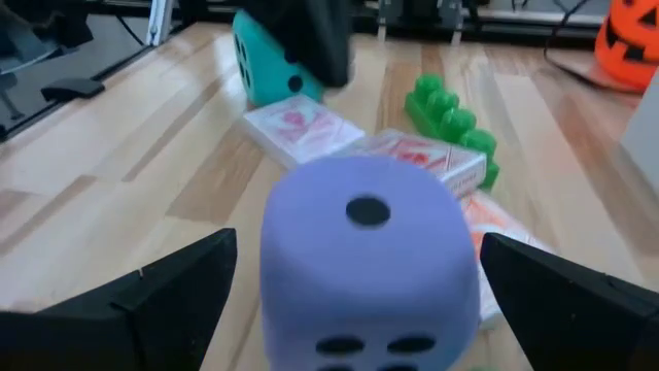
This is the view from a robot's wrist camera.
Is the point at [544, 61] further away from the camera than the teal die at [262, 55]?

Yes

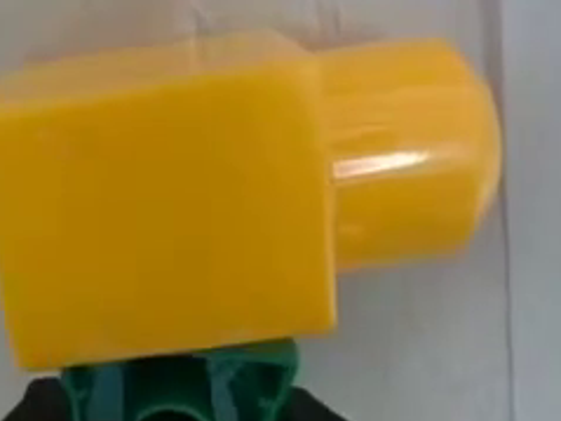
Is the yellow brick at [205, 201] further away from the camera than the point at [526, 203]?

No

